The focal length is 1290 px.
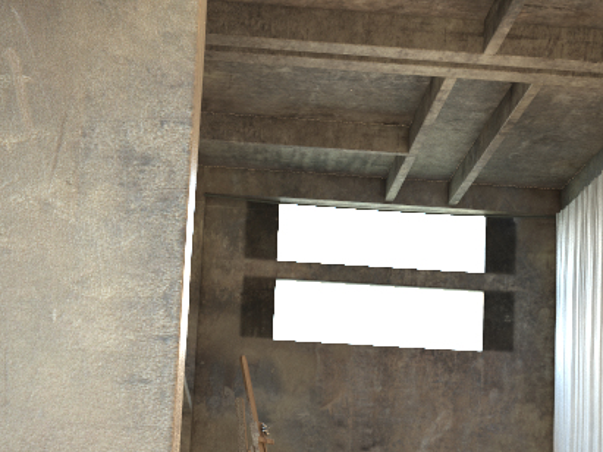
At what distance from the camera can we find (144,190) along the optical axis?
15.3 ft

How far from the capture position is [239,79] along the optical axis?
23348mm

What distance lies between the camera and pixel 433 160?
27.6 m

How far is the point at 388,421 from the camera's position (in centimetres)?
2811

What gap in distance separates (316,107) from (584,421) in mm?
8080

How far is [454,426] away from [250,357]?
4.75 meters

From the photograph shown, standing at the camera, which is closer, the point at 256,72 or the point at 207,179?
the point at 256,72

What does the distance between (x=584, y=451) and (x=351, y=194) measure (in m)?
7.83

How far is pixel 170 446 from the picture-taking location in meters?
4.47

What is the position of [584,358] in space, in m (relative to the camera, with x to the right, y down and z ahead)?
(5.67, 2.66, 25.60)

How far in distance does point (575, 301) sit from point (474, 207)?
11.8 feet

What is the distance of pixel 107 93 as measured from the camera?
475 cm

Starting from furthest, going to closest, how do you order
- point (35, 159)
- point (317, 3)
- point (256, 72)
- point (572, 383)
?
point (572, 383), point (256, 72), point (317, 3), point (35, 159)

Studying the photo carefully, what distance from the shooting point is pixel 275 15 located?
20.0 metres

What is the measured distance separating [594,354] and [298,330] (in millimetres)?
33042

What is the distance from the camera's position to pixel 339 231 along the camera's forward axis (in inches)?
2300

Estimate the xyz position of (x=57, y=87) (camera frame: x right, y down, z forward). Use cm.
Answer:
(-88, -50, 475)

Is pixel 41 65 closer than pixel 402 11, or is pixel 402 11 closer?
pixel 41 65

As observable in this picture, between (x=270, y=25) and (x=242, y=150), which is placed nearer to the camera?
(x=270, y=25)

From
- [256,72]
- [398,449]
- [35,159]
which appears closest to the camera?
[35,159]

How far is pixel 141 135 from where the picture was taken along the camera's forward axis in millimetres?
4720

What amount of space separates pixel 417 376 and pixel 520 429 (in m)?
2.56

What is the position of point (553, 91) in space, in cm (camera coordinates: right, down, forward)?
(448, -236, 2308)
